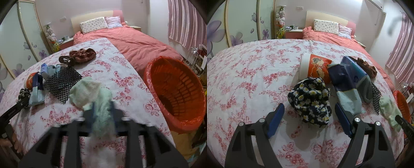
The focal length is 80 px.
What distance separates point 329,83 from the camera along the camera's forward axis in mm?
172

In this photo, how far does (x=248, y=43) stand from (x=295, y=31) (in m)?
1.59

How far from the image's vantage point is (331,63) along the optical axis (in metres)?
0.16

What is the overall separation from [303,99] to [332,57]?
219 mm

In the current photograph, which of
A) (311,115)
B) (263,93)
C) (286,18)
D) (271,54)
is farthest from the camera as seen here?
(286,18)

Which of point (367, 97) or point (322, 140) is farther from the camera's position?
point (367, 97)

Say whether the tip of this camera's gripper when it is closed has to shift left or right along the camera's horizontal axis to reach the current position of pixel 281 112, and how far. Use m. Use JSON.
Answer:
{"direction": "left", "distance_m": 0.038}

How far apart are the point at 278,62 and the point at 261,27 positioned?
1.58m

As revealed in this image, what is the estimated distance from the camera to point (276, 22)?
144.2cm

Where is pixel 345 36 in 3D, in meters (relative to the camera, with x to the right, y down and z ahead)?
(0.924, -1.277, 1.673)

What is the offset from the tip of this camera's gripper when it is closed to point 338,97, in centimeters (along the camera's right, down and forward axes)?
(4.9, -1.2, 0.2)

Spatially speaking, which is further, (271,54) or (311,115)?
(271,54)

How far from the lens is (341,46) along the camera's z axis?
0.37 meters

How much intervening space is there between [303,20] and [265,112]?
226.5 centimetres

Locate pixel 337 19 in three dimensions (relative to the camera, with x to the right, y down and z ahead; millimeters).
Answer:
(744, -1759, 1507)

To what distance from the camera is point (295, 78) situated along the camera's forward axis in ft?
0.56

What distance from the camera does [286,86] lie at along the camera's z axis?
155 mm

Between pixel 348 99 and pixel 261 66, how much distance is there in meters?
0.22

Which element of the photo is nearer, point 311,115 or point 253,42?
point 311,115

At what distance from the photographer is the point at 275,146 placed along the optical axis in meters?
0.08

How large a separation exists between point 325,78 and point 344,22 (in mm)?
2405

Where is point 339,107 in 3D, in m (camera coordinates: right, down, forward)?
(0.038, 0.031, 0.098)

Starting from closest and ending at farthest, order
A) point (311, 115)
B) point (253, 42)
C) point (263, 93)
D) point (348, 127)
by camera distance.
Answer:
point (348, 127) < point (311, 115) < point (263, 93) < point (253, 42)

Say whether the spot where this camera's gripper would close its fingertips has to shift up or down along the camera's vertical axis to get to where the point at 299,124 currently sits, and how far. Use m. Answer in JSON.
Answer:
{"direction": "down", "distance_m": 0.027}

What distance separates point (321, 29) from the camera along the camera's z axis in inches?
61.64

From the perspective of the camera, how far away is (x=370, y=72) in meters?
0.21

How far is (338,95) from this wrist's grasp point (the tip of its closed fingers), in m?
0.05
